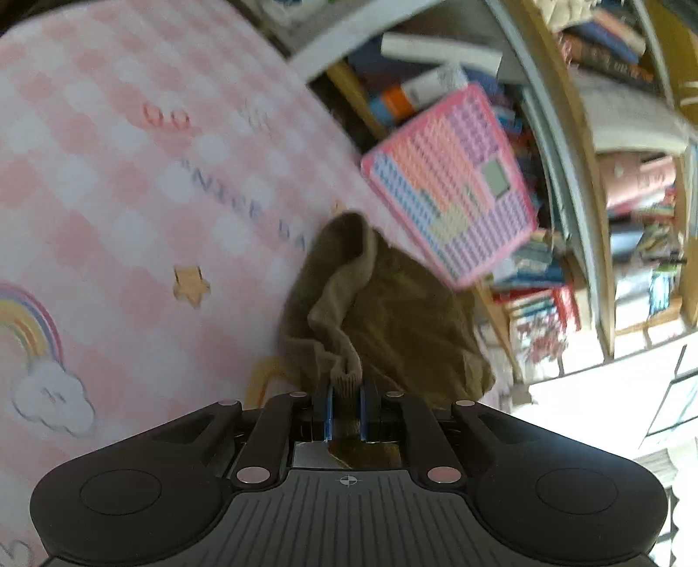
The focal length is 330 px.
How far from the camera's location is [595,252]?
55.4 cm

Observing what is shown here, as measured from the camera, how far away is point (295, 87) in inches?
13.50

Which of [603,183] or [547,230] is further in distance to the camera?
[547,230]

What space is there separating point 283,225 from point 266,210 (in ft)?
0.07

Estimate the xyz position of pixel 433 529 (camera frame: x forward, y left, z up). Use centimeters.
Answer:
(4.4, -1.4, -3.9)

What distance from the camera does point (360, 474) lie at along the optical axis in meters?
0.06

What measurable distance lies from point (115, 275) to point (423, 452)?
0.534 ft

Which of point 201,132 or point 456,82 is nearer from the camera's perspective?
point 201,132

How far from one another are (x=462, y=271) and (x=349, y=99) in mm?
342

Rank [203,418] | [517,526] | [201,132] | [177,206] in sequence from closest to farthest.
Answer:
[517,526] → [203,418] → [177,206] → [201,132]

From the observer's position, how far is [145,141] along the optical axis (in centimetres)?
16.6

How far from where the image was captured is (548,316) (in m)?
0.74

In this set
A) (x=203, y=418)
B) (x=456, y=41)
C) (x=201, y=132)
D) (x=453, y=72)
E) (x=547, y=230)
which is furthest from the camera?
(x=547, y=230)

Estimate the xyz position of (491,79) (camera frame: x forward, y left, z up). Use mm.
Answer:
(383, -218, 342)

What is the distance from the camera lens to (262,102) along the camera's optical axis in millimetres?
281

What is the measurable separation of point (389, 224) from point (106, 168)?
1.174ft

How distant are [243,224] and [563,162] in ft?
1.89

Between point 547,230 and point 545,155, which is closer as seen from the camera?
point 545,155

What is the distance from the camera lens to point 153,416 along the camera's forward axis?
135 mm

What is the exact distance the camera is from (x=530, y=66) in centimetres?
36.6

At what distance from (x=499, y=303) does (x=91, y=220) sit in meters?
0.78

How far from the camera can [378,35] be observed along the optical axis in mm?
308

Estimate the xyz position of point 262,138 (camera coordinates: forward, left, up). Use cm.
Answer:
(26.5, 8.0, 14.9)
